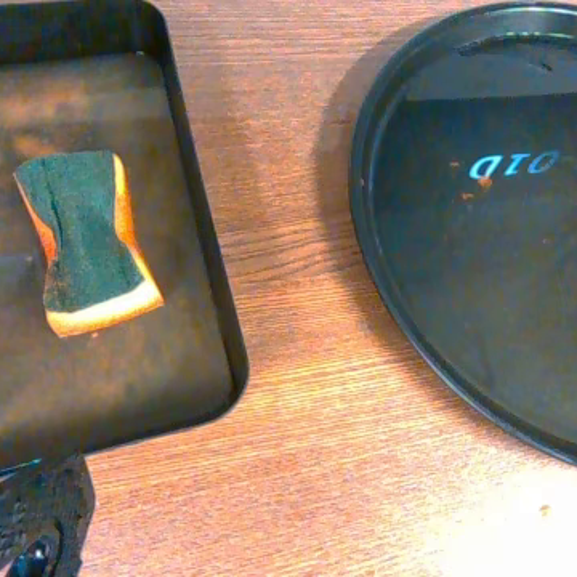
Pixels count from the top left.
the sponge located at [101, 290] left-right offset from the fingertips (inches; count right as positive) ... -4.9
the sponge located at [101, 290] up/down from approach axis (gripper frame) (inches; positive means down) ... 1.7
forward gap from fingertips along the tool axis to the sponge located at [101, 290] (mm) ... 161
